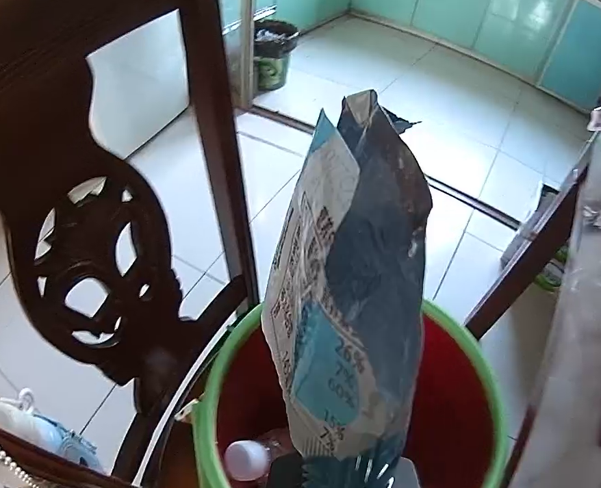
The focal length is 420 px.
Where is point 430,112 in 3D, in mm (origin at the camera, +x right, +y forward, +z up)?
(583, 1834, 626)

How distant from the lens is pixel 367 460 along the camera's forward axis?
5.7cm

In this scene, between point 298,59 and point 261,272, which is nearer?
point 261,272

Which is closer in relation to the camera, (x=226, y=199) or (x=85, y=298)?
(x=85, y=298)

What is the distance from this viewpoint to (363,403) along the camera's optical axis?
0.056 meters

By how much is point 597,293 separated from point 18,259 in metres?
0.463

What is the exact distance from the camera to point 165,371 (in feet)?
1.534

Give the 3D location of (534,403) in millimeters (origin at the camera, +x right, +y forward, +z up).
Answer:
(179, 270, -117)

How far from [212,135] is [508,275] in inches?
29.70

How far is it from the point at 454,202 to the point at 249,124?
2.788 feet

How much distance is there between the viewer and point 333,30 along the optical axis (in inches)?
93.77

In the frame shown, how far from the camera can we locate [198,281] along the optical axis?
1178mm

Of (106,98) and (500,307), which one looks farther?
(106,98)

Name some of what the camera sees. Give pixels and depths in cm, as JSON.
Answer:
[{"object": "plastic bottle", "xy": [247, 458], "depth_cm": 29.0}, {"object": "dark carved wooden chair", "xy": [62, 178], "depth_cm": 28.1}]

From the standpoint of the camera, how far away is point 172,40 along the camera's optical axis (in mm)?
1408

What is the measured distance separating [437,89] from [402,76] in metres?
0.192

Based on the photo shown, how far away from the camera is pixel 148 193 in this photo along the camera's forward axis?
1.220 ft

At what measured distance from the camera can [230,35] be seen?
1.534m
